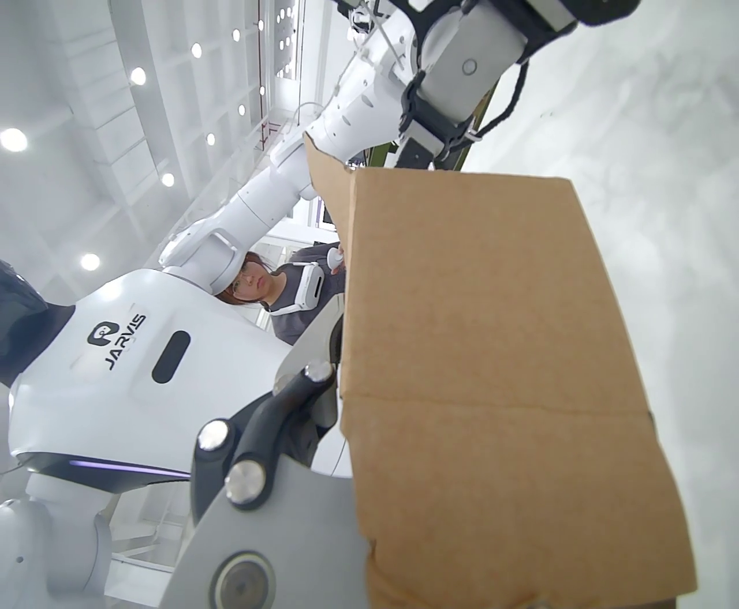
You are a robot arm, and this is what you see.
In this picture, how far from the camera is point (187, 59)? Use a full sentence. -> In camera coordinates, point (187, 59) has a depth of 4.05 m.
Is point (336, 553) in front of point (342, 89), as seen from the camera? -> Yes
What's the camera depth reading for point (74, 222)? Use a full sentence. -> Measured from the camera, point (74, 222) is 3.53 m away.
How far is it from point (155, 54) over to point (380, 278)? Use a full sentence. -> Measured in 3D, the distance from point (155, 54) to point (380, 278) is 5.63 m.
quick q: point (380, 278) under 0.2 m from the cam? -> Yes
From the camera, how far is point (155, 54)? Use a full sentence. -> The distance from the camera to point (155, 54) comes out to 3.54 m.
